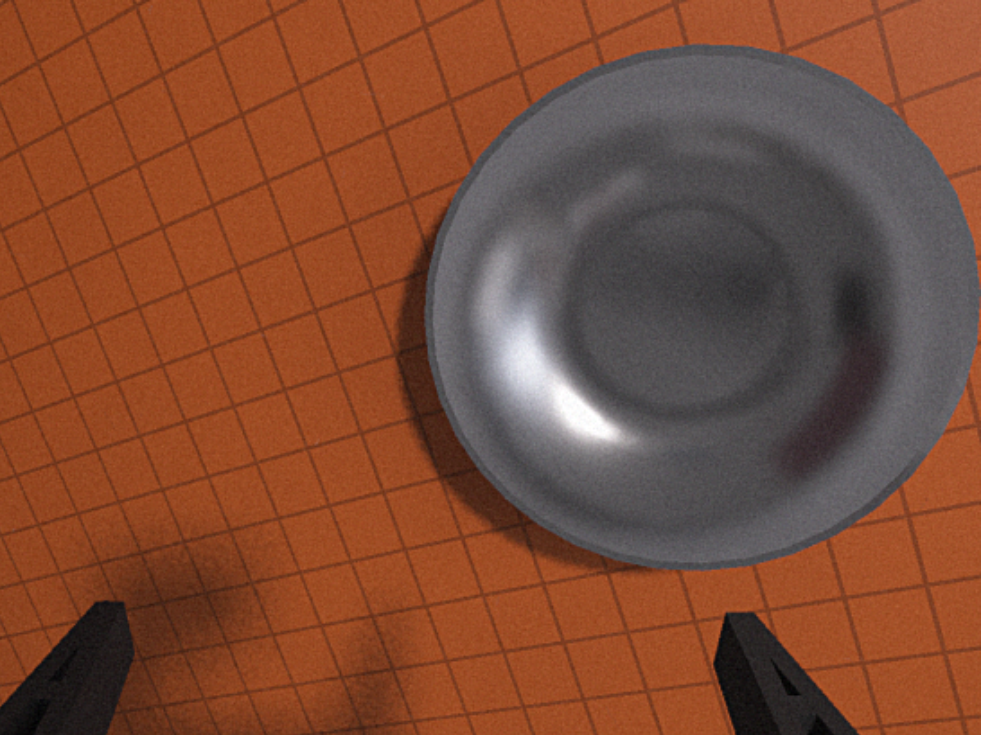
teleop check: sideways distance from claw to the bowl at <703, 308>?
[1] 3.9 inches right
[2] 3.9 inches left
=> 1
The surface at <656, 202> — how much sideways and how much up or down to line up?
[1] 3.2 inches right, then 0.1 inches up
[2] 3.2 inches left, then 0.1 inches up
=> 1
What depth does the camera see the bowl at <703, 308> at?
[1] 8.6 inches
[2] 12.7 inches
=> 2
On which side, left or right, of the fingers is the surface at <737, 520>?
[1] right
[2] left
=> 1
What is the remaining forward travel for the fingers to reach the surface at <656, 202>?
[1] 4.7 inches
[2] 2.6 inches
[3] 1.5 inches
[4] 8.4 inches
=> 4
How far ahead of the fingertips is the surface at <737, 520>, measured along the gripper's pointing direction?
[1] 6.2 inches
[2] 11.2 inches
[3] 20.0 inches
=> 1
